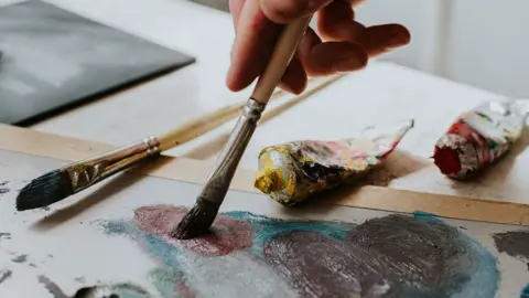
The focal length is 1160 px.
- camera range to the crumpled paint tube seen at (321, 165): 23.9 in
- the metal ferrule seen at (231, 153) camera distance: 23.0 in
- the paintbrush held in hand seen at (239, 136) ↔ the point at (308, 229) distance: 2.3 in
- depth to the paintbrush wooden handle seen at (280, 60): 23.0 in
- more remote of the paintbrush held in hand seen at (239, 136) and the point at (357, 119): the point at (357, 119)
- Euclidean the paintbrush with light wooden handle seen at (125, 158)–the metal ferrule seen at (231, 153): 2.9 in
- farthest of the point at (408, 100) and the paintbrush with light wooden handle seen at (125, 158): the point at (408, 100)
- the point at (308, 229) range from camera: 22.8 in
